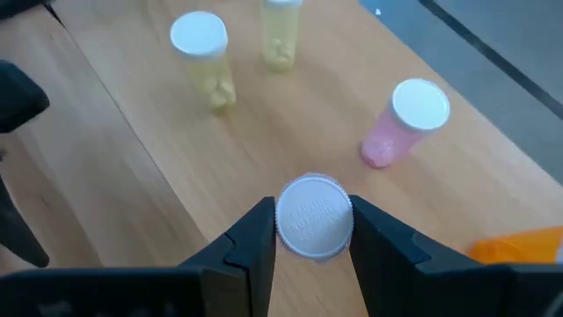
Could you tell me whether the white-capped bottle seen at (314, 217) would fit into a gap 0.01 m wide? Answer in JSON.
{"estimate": false}
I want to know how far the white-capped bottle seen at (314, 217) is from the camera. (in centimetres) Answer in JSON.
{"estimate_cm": 9}
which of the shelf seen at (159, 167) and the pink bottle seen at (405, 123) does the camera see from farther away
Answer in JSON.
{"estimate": "shelf"}
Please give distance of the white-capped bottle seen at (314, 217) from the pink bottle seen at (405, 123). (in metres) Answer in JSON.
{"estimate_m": 0.06}
